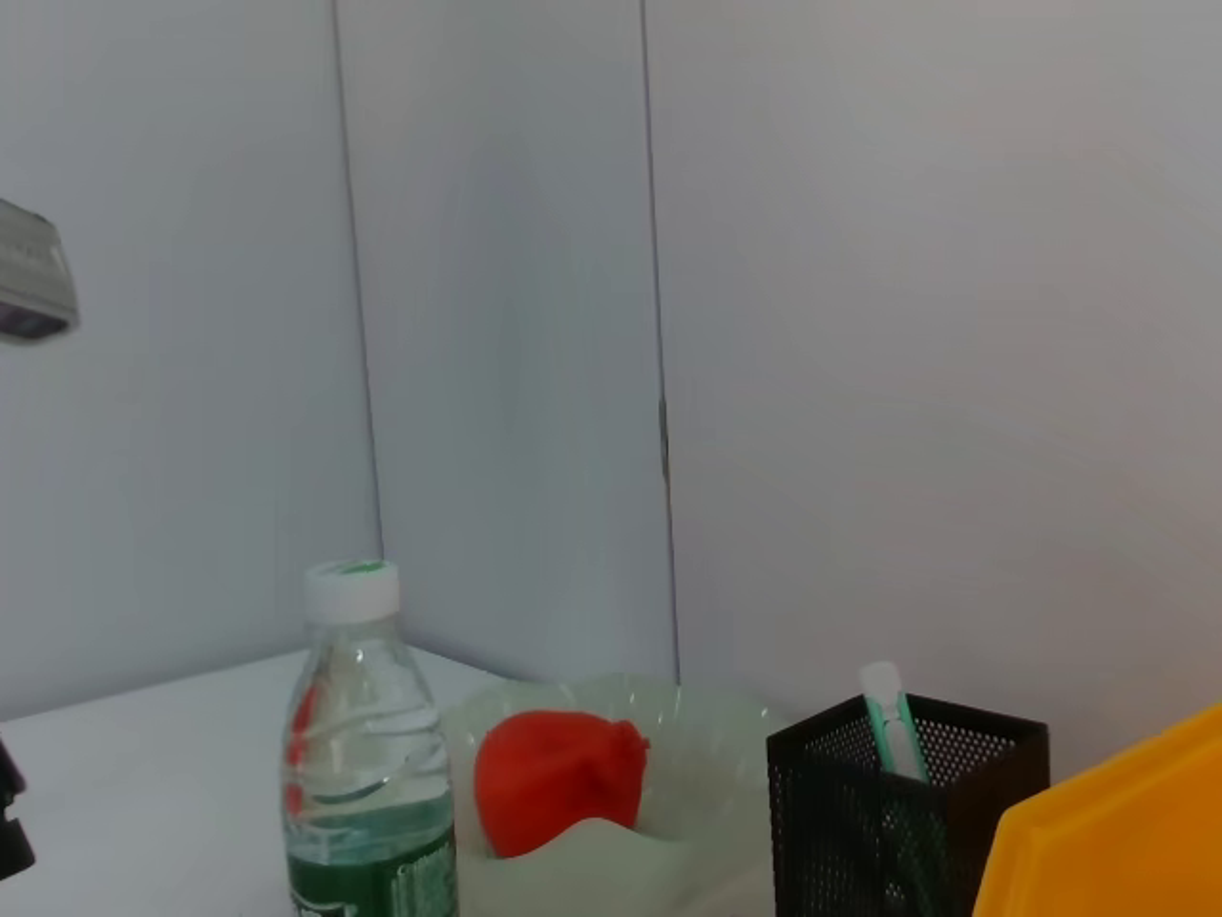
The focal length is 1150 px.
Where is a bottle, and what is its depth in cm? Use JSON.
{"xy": [365, 801], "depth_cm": 40.4}
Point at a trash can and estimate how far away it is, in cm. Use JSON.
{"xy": [1125, 820], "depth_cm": 33.4}
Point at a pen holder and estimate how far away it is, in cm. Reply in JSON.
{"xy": [900, 820], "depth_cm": 37.3}
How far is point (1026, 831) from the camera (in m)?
0.313
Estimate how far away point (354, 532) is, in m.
1.000
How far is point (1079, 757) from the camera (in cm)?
51.8
